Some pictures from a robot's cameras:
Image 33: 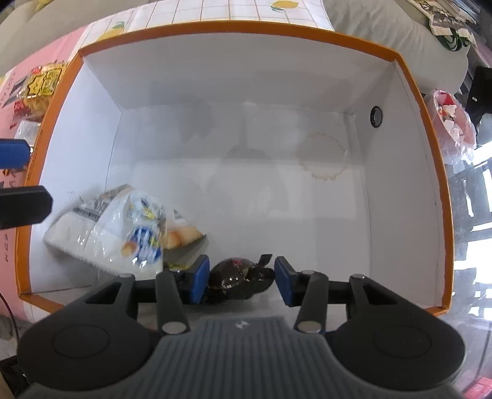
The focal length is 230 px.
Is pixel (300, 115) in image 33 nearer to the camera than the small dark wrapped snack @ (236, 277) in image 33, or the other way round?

the small dark wrapped snack @ (236, 277) in image 33

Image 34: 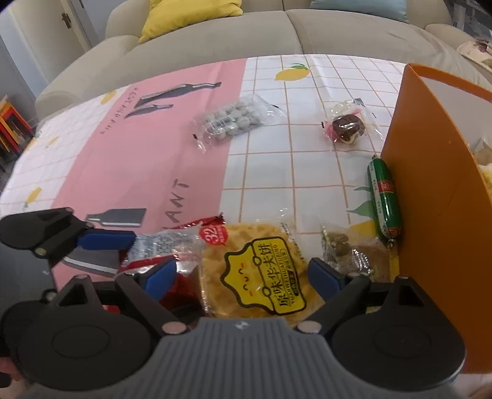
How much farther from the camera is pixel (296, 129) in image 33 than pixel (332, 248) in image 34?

10.0 cm

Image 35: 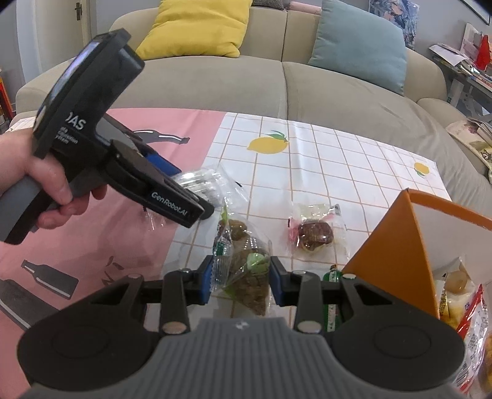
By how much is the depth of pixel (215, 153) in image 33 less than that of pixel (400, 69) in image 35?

46.6 cm

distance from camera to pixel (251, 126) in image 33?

about 23.8 cm

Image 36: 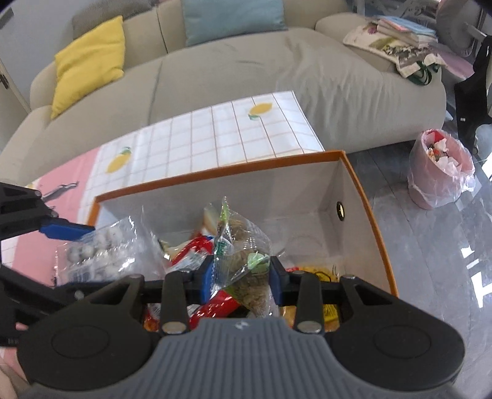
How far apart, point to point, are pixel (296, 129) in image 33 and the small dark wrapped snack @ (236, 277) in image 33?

about 17.4 cm

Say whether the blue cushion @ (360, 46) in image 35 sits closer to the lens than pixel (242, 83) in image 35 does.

no

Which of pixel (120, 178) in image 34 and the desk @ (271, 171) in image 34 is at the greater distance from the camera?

pixel (120, 178) in image 34

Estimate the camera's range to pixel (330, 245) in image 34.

about 14.1 cm

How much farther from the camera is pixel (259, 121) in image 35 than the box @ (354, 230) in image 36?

19.1 cm

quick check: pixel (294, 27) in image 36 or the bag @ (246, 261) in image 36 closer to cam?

the bag @ (246, 261) in image 36

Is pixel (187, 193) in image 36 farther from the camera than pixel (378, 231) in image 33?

yes

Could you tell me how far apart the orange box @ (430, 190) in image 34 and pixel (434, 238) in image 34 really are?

about 3.2 cm

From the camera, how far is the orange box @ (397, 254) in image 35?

about 12.0 cm

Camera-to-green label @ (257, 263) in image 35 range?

about 12.9 cm

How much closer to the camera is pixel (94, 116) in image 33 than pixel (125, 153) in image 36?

28.6 cm

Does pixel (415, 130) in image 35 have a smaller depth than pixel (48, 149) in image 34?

no

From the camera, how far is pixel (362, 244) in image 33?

about 21.6 cm

